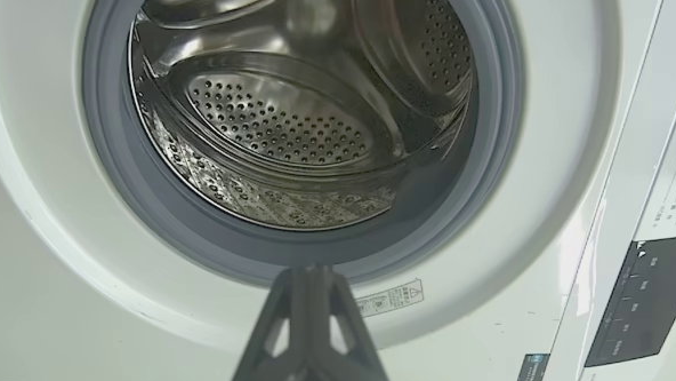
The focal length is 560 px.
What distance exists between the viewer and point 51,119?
0.458 metres

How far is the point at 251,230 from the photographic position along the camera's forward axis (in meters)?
0.553

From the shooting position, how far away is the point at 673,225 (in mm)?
495

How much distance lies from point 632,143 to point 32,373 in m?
0.628

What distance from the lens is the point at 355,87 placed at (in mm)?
837

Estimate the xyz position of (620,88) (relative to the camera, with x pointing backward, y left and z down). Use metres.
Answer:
(-0.430, -0.210, -0.075)

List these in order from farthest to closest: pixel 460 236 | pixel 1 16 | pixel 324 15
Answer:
pixel 324 15 > pixel 460 236 > pixel 1 16

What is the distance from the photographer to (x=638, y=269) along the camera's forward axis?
515 mm

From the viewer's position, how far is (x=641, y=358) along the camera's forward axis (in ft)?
1.896

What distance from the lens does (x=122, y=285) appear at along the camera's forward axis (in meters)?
0.533

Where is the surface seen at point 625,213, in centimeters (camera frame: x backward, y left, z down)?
(-48.2, -24.4, 2.0)

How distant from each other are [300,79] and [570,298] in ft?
1.598

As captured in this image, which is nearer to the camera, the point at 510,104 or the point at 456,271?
the point at 510,104

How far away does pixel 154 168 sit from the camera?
50.2 centimetres

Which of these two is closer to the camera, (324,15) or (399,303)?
(399,303)

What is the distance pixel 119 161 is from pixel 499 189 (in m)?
0.325

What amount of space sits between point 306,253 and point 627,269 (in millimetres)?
296

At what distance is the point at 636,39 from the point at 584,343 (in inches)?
11.64

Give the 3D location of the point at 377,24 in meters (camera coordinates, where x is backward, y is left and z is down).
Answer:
(-0.788, -0.052, -0.223)

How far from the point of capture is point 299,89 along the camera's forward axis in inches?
33.00

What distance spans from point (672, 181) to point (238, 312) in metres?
0.408

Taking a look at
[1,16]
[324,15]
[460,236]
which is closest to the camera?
[1,16]

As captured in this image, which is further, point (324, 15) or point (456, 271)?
point (324, 15)
